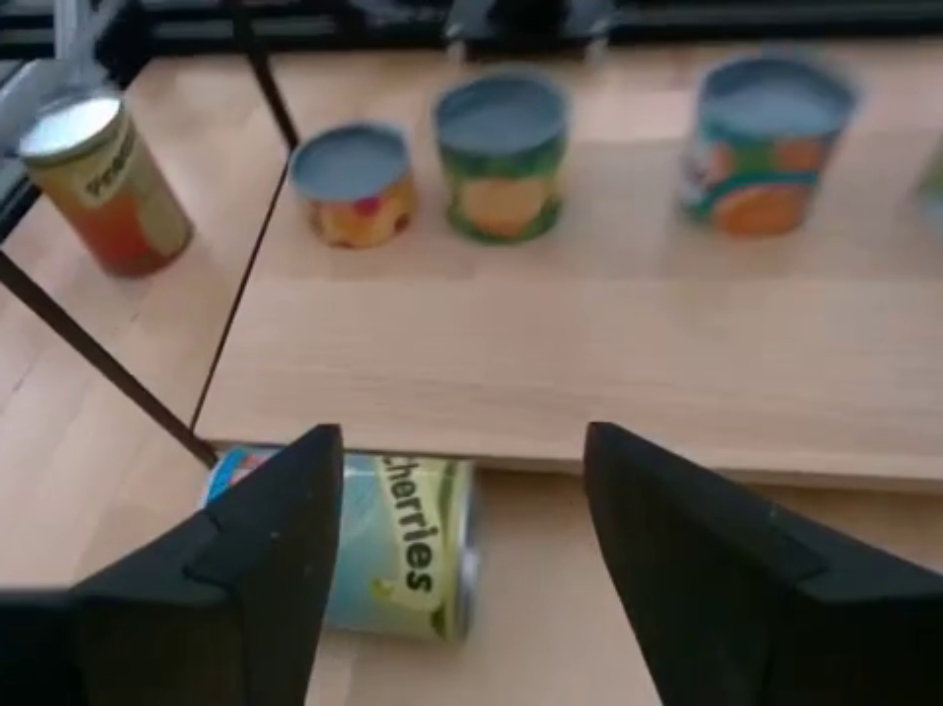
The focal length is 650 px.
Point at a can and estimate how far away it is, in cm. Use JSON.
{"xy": [83, 150], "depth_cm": 33.9}
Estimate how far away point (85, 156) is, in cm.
34.2
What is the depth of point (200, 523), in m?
0.069
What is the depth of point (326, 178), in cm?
32.9
